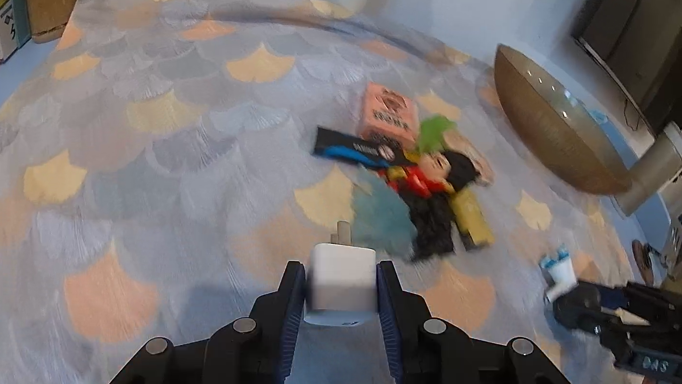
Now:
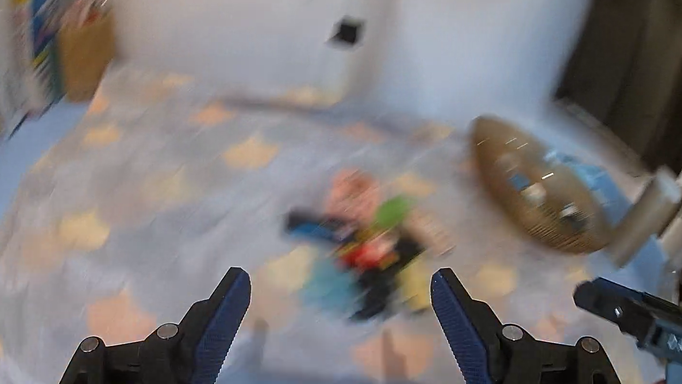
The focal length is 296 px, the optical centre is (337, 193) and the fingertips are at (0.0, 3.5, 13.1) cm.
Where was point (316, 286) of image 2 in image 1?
[359, 219]
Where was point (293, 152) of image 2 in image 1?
[309, 65]
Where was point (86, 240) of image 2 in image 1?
[57, 191]
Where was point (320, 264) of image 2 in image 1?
[360, 193]
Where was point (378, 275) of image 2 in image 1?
[430, 207]
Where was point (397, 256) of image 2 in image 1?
[447, 186]
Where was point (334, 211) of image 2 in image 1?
[367, 129]
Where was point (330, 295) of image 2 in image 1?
[378, 229]
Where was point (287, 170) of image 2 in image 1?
[305, 83]
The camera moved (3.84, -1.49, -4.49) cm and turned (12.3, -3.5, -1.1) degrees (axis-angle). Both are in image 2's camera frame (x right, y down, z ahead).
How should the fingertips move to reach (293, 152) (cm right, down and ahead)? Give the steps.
Same point in image 1: (309, 65)
Lens distortion: small
Corrected for the turn = (309, 65) rotated by (-12.3, 3.5, 1.1) degrees = (330, 135)
Shift in x = 330 - 293 = 37 px
Pixels from centre = 330 - 337 = -7 px
Depth = (focal length × move right - pixels from centre × move ahead) / shift = (296 × 3.84 - (-7) × (-4.49)) / 37 = (1136.64 - 31.43) / 37 = 1105.21 / 37 = 29.9 cm
Right of the camera = (x - centre x) × depth / focal length = (293 - 337) × 29.9 / 296 = -4.4 cm
Down from the camera = (y - centre y) × depth / focal length = (152 - 193) × 29.9 / 296 = -4.1 cm
Offset = (right, down, depth) - fingertips = (-4.4, -4.1, 29.9) - (0.0, 3.5, 13.1) = (-4.4, -7.6, 16.8) cm
If I closed now, would that point be between the fingertips? no
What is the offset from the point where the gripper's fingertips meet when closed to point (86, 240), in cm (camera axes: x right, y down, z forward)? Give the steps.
Same point in image 1: (57, 191)
Lens distortion: too large to triangulate
Depth by eye ≈ 16.7 cm
Right of the camera ≈ -19.6 cm
Down from the camera ≈ 3.7 cm
Offset = (right, down, depth) - fingertips = (-19.6, 3.7, 16.7) - (0.0, 3.5, 13.1) = (-19.6, 0.2, 3.6) cm
If I closed now, would that point be between the fingertips? no
